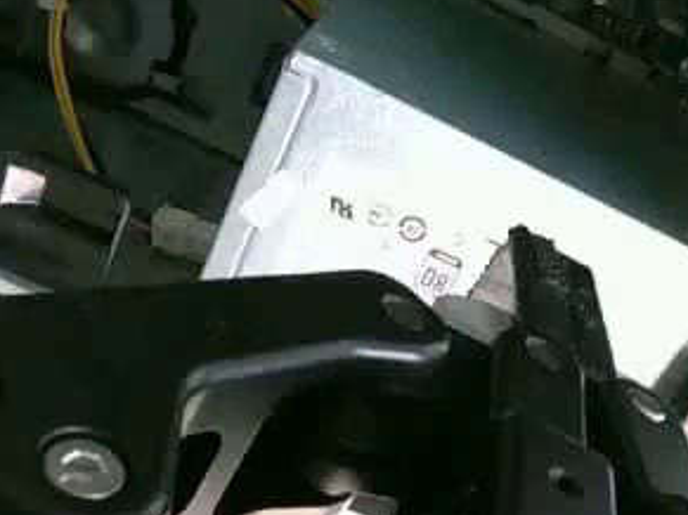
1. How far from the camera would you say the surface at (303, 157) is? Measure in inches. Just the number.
8.5
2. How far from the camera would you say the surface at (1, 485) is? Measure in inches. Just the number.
2.8
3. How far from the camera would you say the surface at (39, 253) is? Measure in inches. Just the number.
9.4
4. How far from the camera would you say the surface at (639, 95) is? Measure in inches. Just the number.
12.8
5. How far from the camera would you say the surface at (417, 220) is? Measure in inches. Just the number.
8.6
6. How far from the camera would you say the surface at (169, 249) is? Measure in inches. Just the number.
11.9
